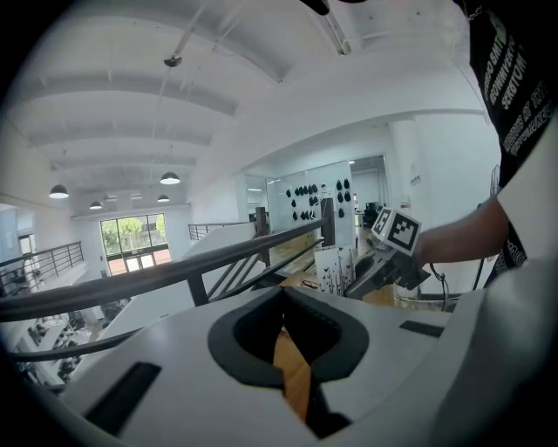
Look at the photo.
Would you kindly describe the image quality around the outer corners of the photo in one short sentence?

The corners are darkened by the round edge of the wide-angle view.

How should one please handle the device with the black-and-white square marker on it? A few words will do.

Hold it without covering the marker.

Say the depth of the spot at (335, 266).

0.8ft.

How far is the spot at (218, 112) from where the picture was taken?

8.0ft.

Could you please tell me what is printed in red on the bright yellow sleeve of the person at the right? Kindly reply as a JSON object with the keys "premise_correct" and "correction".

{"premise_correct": false, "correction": "The person's clothing is black with white lettering, not bright yellow with red print."}

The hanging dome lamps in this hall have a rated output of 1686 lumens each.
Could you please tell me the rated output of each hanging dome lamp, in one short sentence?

Each hanging dome lamp is rated at 1686 lumens.

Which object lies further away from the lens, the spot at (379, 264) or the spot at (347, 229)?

The spot at (347, 229).

